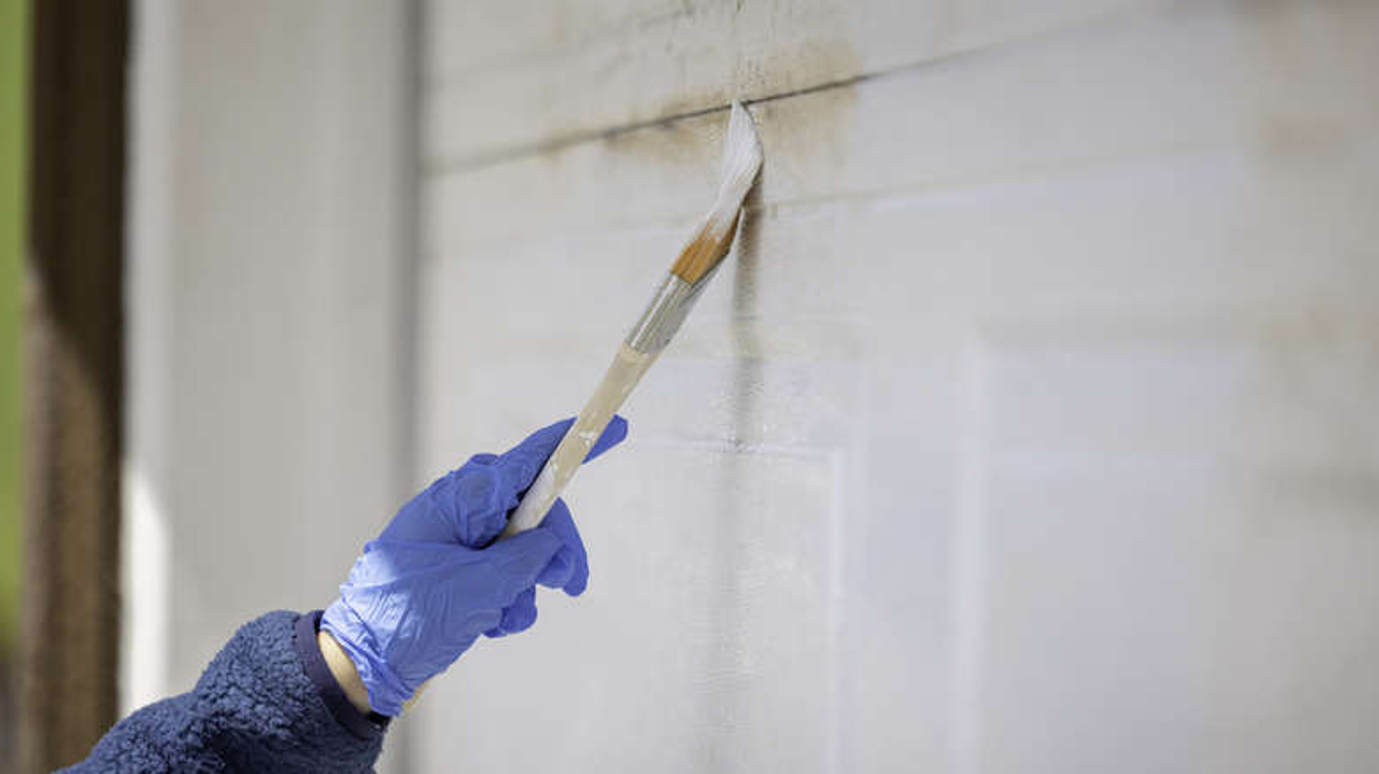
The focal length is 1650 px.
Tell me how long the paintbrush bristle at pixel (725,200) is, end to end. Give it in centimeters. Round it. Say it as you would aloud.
Eight centimetres.
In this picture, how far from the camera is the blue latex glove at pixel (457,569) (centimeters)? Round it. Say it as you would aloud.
Sixty-nine centimetres.
